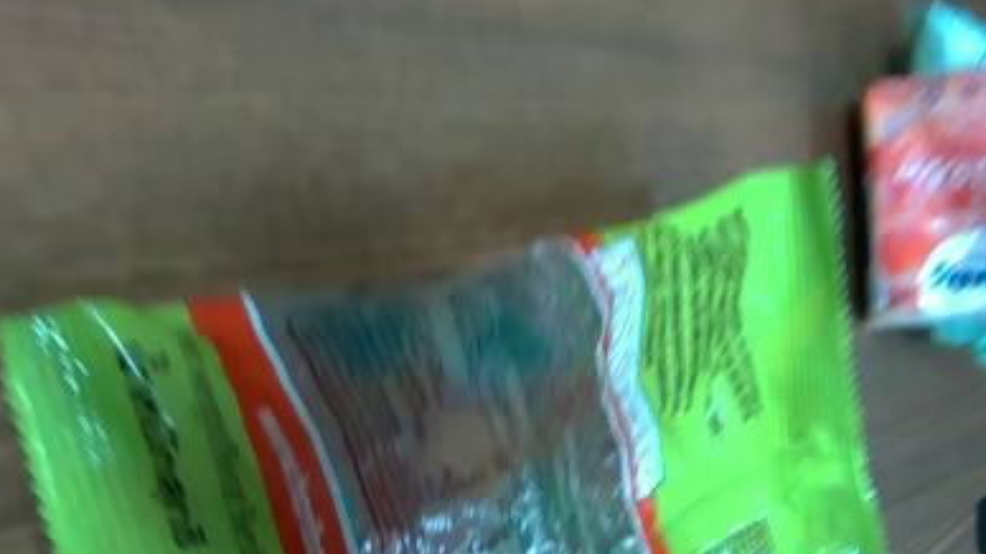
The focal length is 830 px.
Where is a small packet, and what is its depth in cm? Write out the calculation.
Location: (974, 133)
Edge pixels: (971, 70), (985, 319)
Apparent size = √((985 − 971)² + (319 − 70)²) = 249 px
Real size ≈ 6.9 cm
Depth = focal length × real size ÷ apparent size = 830 × 6.9 ÷ 249 = 23.0 cm
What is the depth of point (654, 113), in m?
0.193
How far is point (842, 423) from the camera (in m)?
0.188
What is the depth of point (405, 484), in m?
0.122
